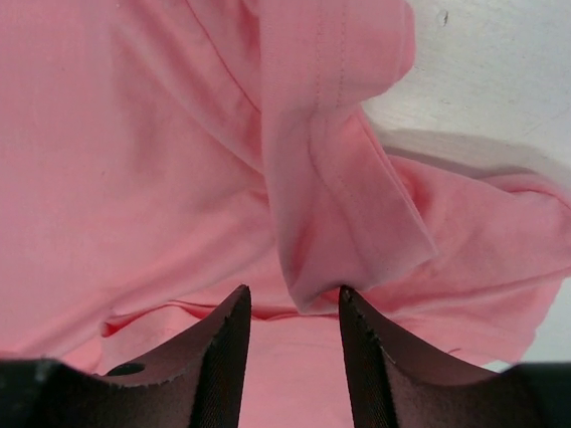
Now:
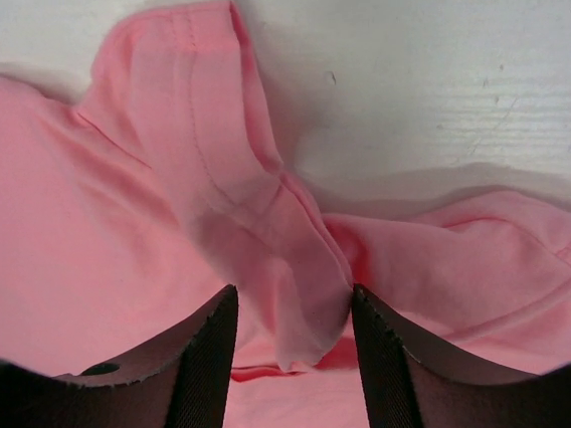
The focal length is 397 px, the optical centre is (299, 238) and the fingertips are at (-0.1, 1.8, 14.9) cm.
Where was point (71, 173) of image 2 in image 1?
[110, 14]
